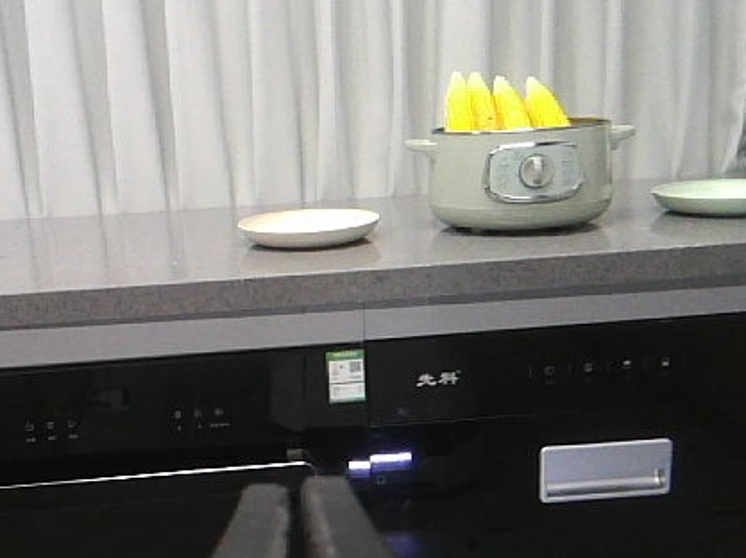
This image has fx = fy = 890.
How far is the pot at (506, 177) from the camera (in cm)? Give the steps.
Physical span ≈ 22.8 cm
Edge pixels: (431, 183), (611, 169)
Span in the image = √((611 - 431)² + (183 - 169)²) = 181 px
Distance = focal length × physical span / span in the image = 890 × 22.8 / 181 = 112.1 cm
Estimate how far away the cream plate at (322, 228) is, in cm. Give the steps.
Physical span ≈ 19.2 cm
Edge pixels: (238, 228), (373, 228)
Span in the image = 373 - 238 = 135 px
Distance = focal length × physical span / span in the image = 890 × 19.2 / 135 = 126.6 cm
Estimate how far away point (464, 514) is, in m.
1.117
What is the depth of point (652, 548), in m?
1.150
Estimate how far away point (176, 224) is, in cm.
144.9
